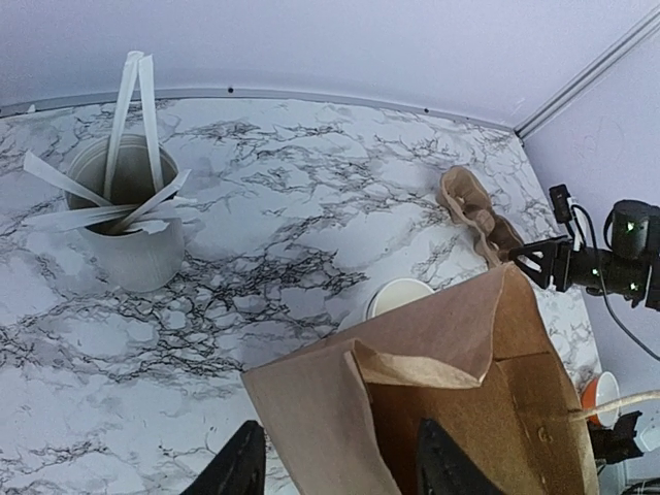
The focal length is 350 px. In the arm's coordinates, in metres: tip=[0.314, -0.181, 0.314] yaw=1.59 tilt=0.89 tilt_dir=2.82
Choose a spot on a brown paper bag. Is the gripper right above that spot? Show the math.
Brown paper bag: pixel (464, 358)
Where the gripper would land: (238, 401)
Gap right in the image ≈ 0.059 m
Gap up in the image ≈ 0.024 m
Image right, in the arm's axes = (cos(yaw), sin(yaw)) = (cos(1.59), sin(1.59)) = (-0.019, 1.000)
Image up, in the arm's axes = (-sin(yaw), cos(yaw)) = (-1.000, -0.019)
Move = gap right × image right + gap up × image up = 0.059 × (-0.019, 1.000) + 0.024 × (-1.000, -0.019) = (-0.025, 0.059) m
New position = tip + move = (0.314, -0.181) + (-0.025, 0.059) = (0.289, -0.122) m
Length of the move = √((-0.025)² + 0.059²) = 0.064 m
Lined up (within 0.02 m)? 0.064 ≥ 0.02, so no
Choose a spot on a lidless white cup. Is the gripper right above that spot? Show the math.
Lidless white cup: pixel (140, 260)
Where the gripper would land: (238, 401)
Gap right in the image ≈ -0.108 m
Gap up in the image ≈ 0.118 m
Image right, in the arm's axes = (cos(yaw), sin(yaw)) = (cos(1.59), sin(1.59)) = (-0.019, 1.000)
Image up, in the arm's axes = (-sin(yaw), cos(yaw)) = (-1.000, -0.019)
Move = gap right × image right + gap up × image up = -0.108 × (-0.019, 1.000) + 0.118 × (-1.000, -0.019) = (-0.116, -0.110) m
New position = tip + move = (0.314, -0.181) + (-0.116, -0.110) = (0.198, -0.291) m
Length of the move = √((-0.116)² + (-0.110)²) = 0.160 m
Lined up (within 0.02 m)? 0.160 ≥ 0.02, so no
